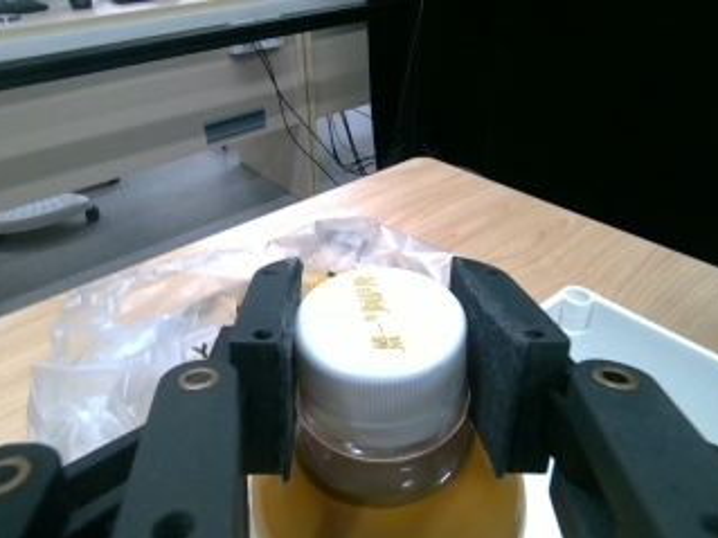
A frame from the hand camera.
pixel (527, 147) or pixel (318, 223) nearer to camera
Pixel (318, 223)
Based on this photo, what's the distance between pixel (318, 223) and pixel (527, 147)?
1.29 meters
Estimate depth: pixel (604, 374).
0.07 meters
